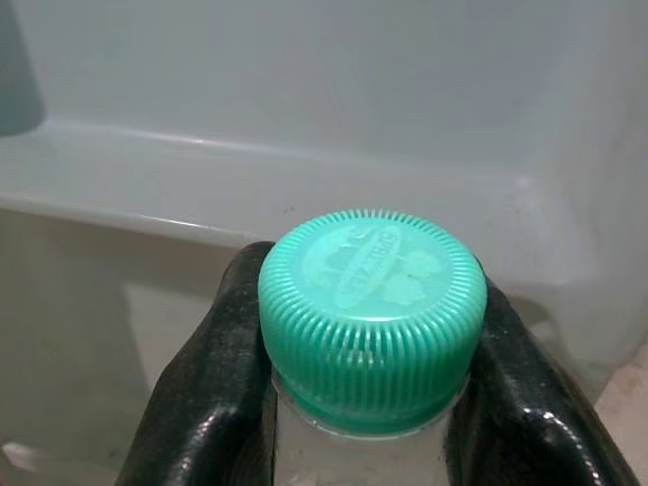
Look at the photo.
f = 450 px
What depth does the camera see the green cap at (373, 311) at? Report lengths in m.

0.060

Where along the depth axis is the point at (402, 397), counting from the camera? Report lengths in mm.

61

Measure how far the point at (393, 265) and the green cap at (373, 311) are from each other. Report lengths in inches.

0.4

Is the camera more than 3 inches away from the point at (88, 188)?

Yes

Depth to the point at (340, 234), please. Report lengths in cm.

7.3

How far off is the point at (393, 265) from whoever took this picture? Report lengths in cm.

6.7

